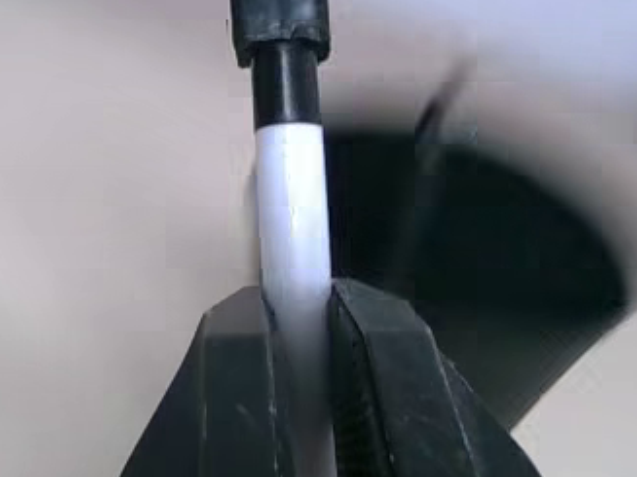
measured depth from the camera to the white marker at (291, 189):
0.096 metres
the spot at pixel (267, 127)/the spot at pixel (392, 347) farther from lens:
the spot at pixel (267, 127)
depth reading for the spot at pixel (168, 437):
0.067 metres
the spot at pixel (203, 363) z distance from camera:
0.074 metres
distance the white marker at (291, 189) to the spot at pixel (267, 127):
0.009 metres
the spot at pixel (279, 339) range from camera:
0.088 metres
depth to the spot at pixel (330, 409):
0.091 metres
